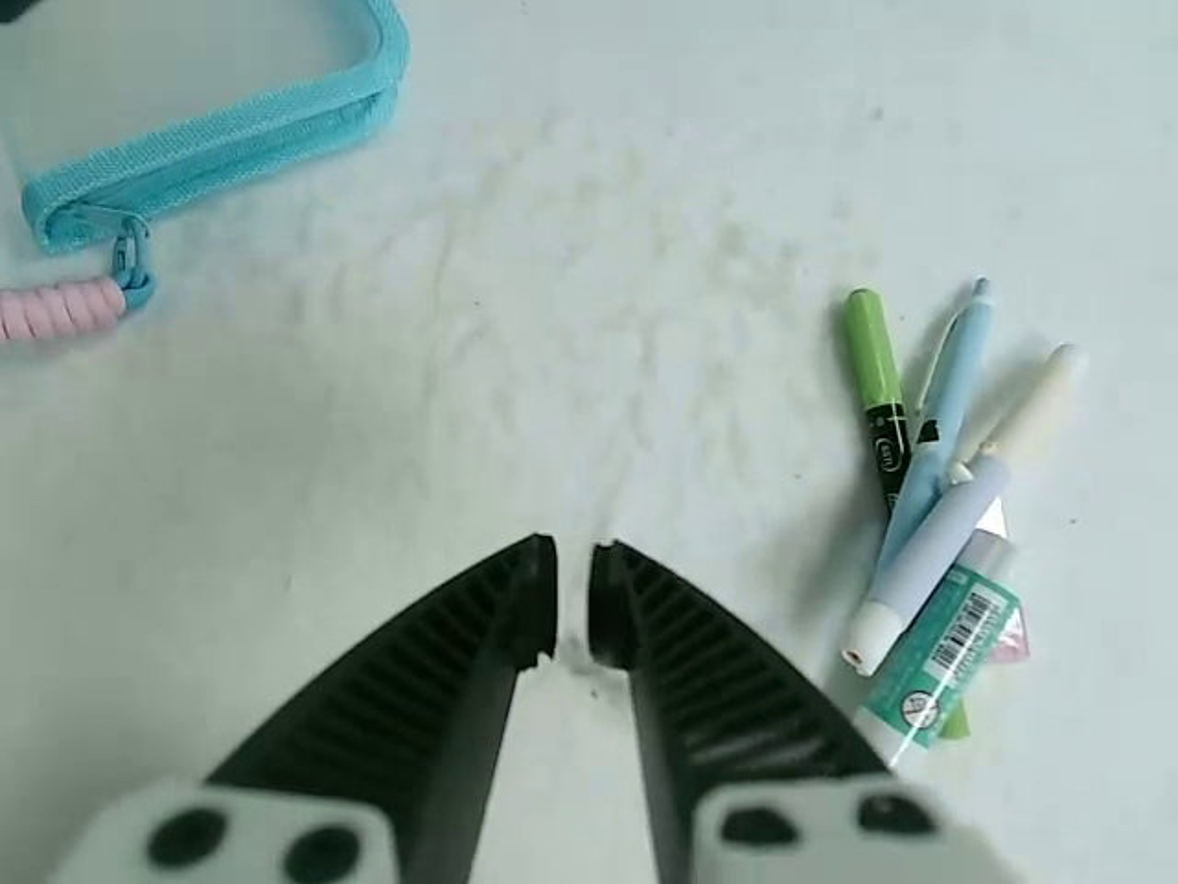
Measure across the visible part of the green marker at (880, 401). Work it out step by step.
Real size ≈ 6.5 cm
Edge pixels: (857, 290), (899, 486)
Size in the image = √((899 - 857)² + (486 - 290)²) = 200 px
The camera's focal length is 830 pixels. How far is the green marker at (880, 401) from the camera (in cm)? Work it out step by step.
Depth = focal length · real size / size in the image = 830 · 6.5 / 200 = 27.0 cm
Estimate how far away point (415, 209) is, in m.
0.265
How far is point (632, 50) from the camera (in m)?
0.289
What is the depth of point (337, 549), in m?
0.235
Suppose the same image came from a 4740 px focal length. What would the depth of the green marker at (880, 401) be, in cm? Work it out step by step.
Depth = focal length · real size / size in the image = 4740 · 6.5 / 200 = 154.1 cm
